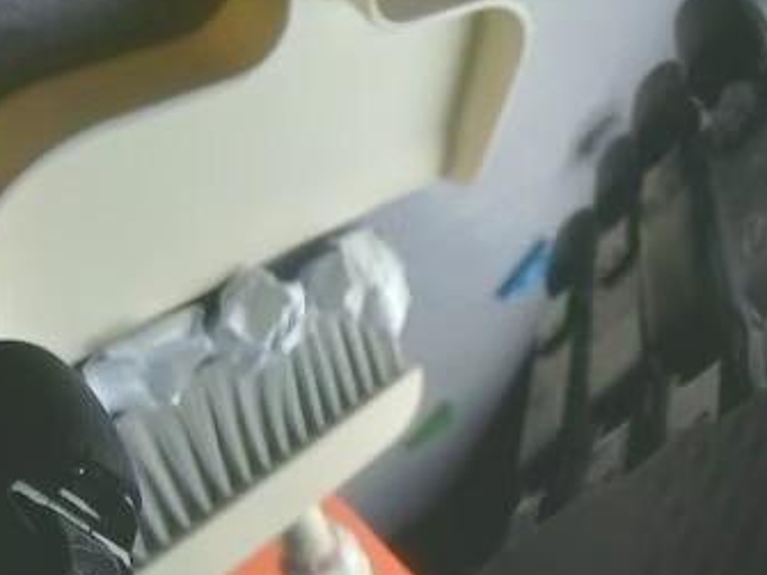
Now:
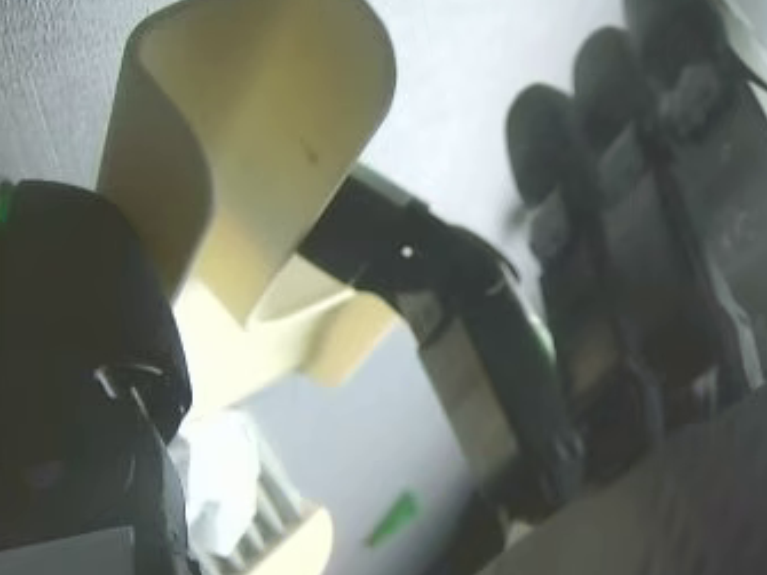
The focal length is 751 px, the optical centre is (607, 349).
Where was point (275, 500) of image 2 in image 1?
[387, 352]
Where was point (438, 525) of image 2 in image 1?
[466, 443]
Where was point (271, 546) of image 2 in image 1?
[382, 388]
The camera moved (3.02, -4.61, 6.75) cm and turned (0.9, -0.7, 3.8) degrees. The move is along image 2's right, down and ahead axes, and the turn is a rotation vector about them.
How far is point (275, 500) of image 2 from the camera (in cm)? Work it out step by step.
Same point in image 1: (387, 352)
Lens distortion: small
Corrected for the turn = (387, 352) rotated by (-0.9, 0.7, -3.8) degrees = (398, 378)
Disparity in x = 398 - 275 = 123 px
Pixels from centre = 398 - 607 = -209 px
Depth = (focal length * move right - pixels from centre * move ahead) / disparity = (751 * 3.02 - (-209) * 6.75) / 123 = (2268.02 - (-1410.75)) / 123 = 3678.77 / 123 = 29.9 cm
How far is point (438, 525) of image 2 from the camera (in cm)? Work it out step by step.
Same point in image 1: (466, 443)
Lens distortion: small
Corrected for the turn = (466, 443) rotated by (-0.9, 0.7, -3.8) degrees = (482, 464)
Disparity in y = 464 - 525 = -61 px
Pixels from centre = 464 - 349 = 115 px
Depth = (focal length * move down - pixels from centre * move ahead) / disparity = (751 * (-4.61) - 115 * 6.75) / (-61) = (-3462.11 - 776.25) / (-61) = -4238.36 / (-61) = 69.5 cm
